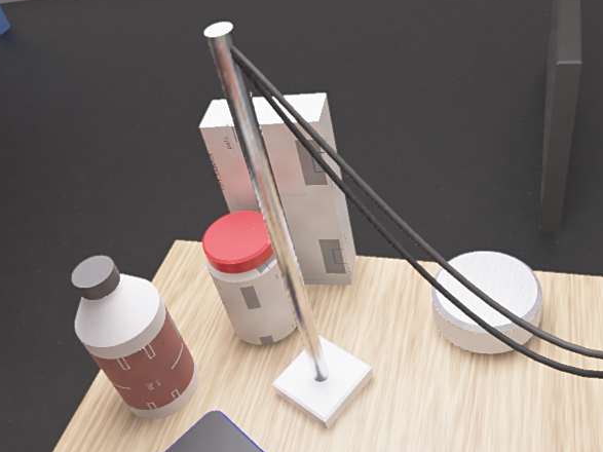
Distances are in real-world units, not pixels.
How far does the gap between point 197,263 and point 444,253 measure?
1045mm

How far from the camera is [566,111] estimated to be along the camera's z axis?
1.303m

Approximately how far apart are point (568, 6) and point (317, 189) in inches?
45.37

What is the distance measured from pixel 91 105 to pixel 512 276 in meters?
2.278

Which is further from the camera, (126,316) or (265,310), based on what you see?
(265,310)

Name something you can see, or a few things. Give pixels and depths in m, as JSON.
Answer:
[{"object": "bottle", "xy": [134, 339], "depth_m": 0.440}, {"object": "can", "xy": [497, 284], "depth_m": 0.495}, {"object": "jar", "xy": [249, 277], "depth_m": 0.476}]

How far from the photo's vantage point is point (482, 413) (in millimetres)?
457

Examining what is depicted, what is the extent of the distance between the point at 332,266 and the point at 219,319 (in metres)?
0.115

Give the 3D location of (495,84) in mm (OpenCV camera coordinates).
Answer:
(636, -463, 2052)

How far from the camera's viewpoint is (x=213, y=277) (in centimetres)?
49.2

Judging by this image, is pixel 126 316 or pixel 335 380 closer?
pixel 126 316

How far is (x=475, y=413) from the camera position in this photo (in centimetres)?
45.8

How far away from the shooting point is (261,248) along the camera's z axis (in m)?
0.470

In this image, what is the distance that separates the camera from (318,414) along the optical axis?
0.464 meters

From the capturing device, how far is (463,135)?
6.209 feet

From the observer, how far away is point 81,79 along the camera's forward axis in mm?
2660

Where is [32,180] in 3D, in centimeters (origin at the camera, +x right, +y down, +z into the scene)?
(-93.8, -15.9, 216.4)
